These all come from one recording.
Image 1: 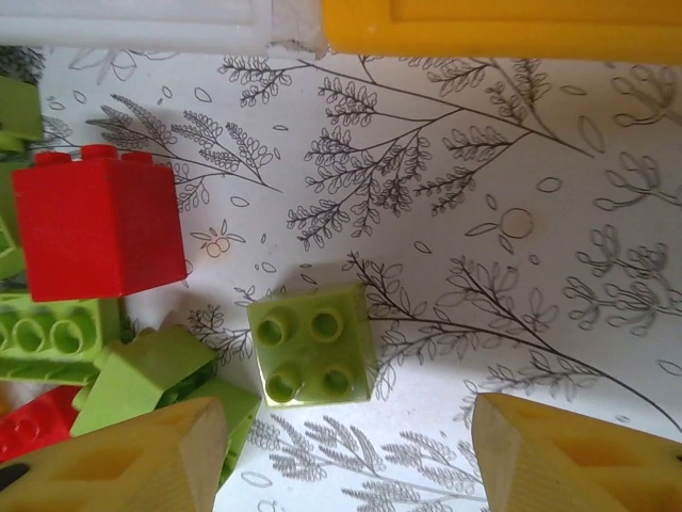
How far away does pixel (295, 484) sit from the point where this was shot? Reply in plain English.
From where the picture was taken, pixel (295, 484) is about 144 mm away.
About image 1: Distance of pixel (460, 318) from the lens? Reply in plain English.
Pixel (460, 318) sits 127 mm from the camera.
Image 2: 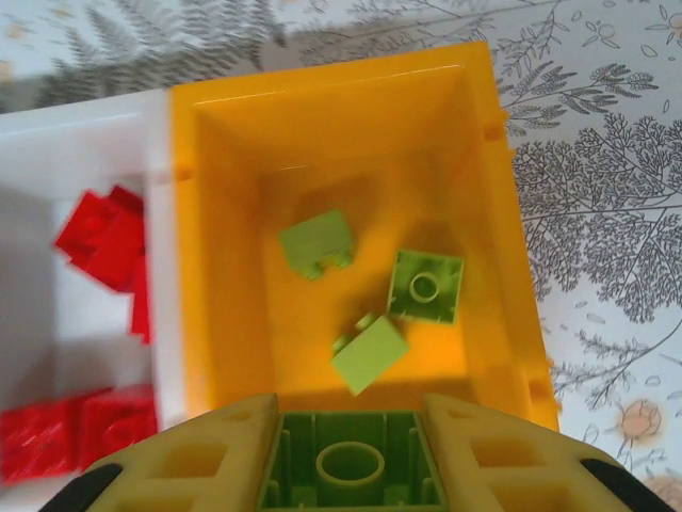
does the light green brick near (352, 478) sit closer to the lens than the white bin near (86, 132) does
yes
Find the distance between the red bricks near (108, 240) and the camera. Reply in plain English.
The depth of the red bricks near (108, 240) is 183 mm.
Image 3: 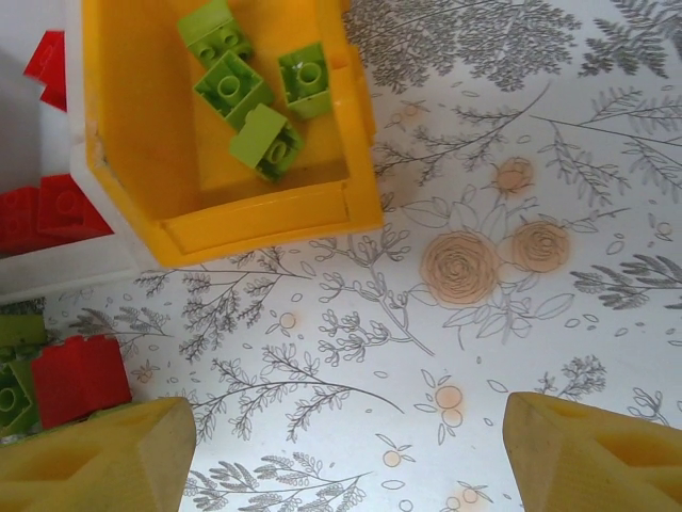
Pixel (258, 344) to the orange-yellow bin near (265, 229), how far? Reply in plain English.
The actual distance between pixel (258, 344) and the orange-yellow bin near (265, 229) is close to 70 mm.
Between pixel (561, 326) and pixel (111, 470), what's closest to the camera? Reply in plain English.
Between pixel (561, 326) and pixel (111, 470), the one that comes first in depth is pixel (111, 470).
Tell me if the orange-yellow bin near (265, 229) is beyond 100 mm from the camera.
yes
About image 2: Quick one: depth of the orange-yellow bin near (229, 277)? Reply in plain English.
Measured from the camera, the orange-yellow bin near (229, 277) is 168 mm away.
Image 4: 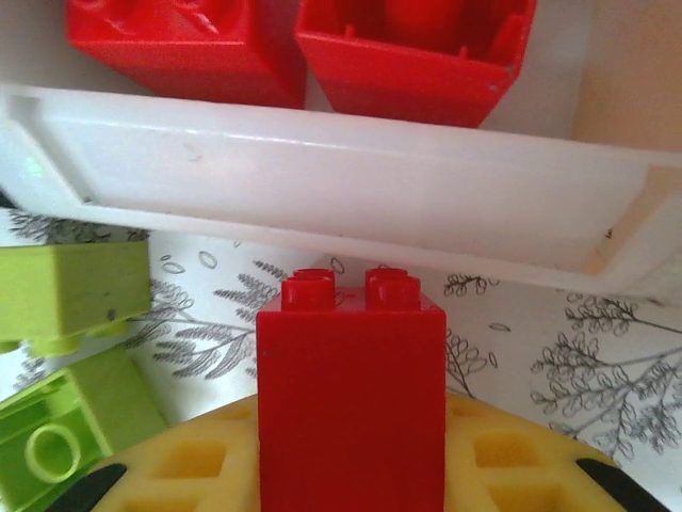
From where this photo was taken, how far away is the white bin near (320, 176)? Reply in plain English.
The picture puts the white bin near (320, 176) at a depth of 64 mm.
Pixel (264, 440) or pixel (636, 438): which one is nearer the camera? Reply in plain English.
Between pixel (264, 440) and pixel (636, 438), the lens is nearest to pixel (264, 440).
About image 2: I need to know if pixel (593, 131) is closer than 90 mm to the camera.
no
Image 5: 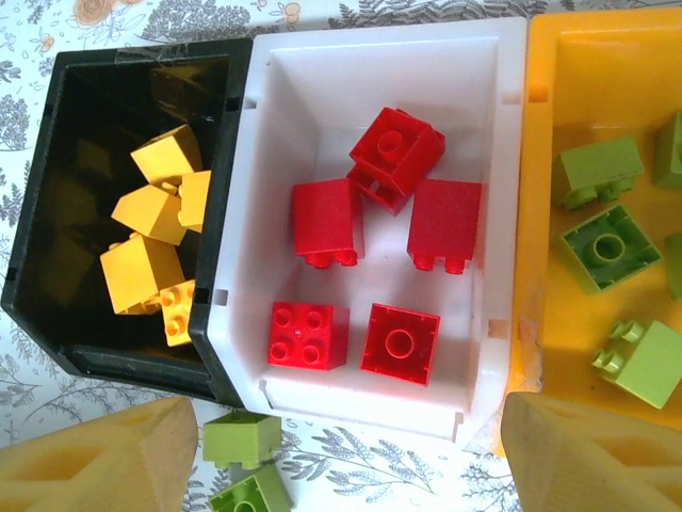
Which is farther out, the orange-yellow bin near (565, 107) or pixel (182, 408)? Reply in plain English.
In this photo, of the orange-yellow bin near (565, 107) and pixel (182, 408), the more distant one is the orange-yellow bin near (565, 107).
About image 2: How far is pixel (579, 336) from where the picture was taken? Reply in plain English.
The distance between the lens and pixel (579, 336) is 207 mm.
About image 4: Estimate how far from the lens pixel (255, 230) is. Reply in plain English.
The camera is separated from pixel (255, 230) by 75 mm.
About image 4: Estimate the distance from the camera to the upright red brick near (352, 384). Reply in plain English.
The distance between the lens and the upright red brick near (352, 384) is 66 mm.
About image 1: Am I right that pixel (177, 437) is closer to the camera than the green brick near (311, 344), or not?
yes
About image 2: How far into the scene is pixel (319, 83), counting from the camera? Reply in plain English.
The distance from the camera to pixel (319, 83) is 151 mm.
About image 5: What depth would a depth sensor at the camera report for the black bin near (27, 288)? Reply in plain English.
The scene depth at the black bin near (27, 288) is 213 mm.
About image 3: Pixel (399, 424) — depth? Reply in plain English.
The range from the camera to pixel (399, 424) is 212 mm.
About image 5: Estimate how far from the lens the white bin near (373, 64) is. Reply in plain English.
The camera sees the white bin near (373, 64) at a depth of 190 mm.
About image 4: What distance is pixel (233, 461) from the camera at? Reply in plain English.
Seen from the camera, pixel (233, 461) lies at a depth of 64 mm.
